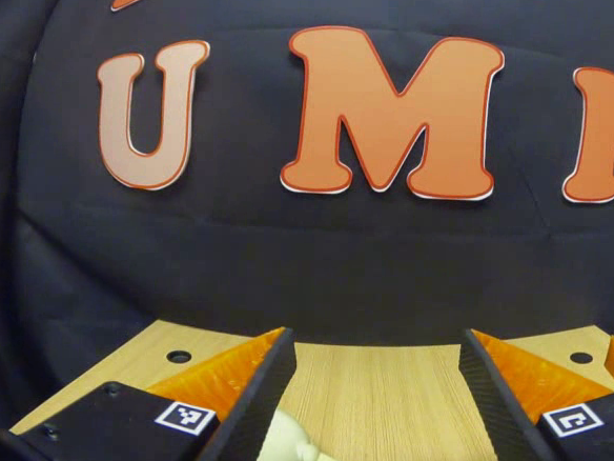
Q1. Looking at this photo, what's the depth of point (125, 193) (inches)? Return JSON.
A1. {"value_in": 26.1}

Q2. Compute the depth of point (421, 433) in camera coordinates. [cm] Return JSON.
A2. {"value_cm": 42.2}

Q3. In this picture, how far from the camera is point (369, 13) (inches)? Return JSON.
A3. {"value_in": 18.4}

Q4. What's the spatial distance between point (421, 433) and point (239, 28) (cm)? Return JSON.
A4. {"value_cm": 84.3}

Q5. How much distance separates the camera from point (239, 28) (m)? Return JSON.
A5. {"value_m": 0.513}

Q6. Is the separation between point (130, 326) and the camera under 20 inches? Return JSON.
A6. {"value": false}

